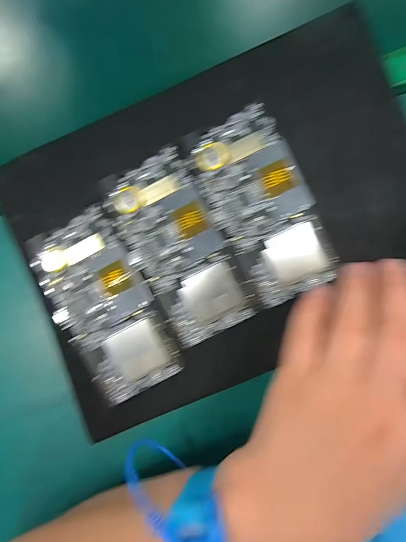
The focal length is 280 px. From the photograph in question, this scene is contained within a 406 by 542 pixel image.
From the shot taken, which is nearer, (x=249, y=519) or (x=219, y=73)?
(x=249, y=519)

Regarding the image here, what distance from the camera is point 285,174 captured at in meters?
0.223

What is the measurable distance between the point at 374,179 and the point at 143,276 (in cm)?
20.4

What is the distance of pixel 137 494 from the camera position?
0.509 ft

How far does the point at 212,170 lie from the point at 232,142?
0.088 ft

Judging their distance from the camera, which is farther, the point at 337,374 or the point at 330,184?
the point at 330,184

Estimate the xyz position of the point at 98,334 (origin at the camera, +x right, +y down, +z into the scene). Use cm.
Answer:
(-8.7, 5.2, 23.3)

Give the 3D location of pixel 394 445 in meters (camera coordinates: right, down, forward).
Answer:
(0.086, 0.079, 0.127)

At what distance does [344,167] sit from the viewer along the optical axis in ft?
0.766

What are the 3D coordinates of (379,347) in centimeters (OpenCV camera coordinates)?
(8.8, 3.8, 13.9)

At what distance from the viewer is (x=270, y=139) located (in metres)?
0.224

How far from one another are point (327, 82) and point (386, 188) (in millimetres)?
97

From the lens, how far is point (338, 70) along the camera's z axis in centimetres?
21.8

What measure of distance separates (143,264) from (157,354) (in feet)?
0.249

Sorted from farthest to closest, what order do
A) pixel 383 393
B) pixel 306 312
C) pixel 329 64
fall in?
pixel 329 64
pixel 306 312
pixel 383 393

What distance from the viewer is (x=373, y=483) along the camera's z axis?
0.426 feet

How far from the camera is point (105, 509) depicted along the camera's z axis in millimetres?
199

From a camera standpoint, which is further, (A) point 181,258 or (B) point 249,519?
(A) point 181,258

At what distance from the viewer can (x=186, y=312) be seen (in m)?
0.233

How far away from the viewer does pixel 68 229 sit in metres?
0.236

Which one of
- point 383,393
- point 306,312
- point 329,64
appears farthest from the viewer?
point 329,64

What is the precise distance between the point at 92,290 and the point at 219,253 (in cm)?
11.1

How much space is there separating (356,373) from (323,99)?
0.692 feet
